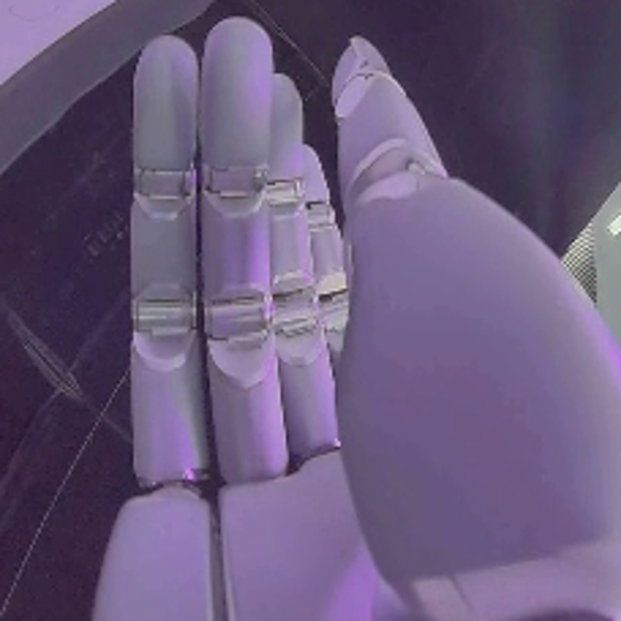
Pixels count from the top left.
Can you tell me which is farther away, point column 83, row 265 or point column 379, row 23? point column 379, row 23
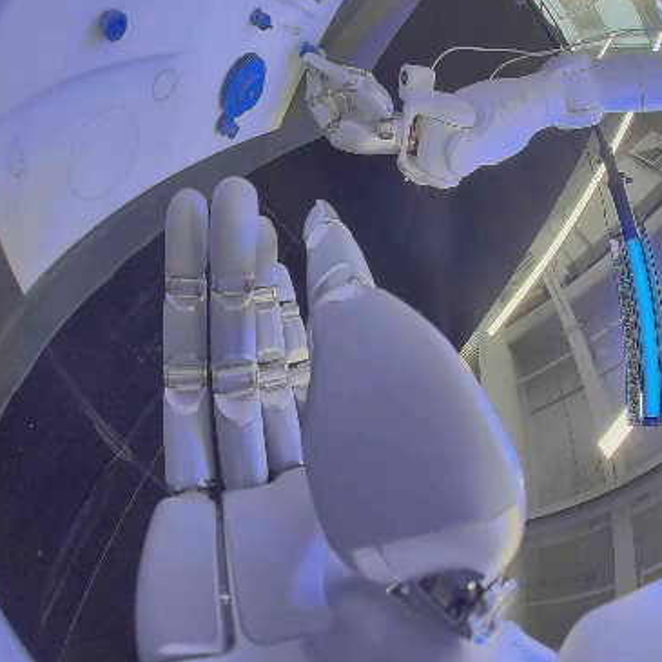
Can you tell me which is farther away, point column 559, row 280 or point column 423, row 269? point column 559, row 280
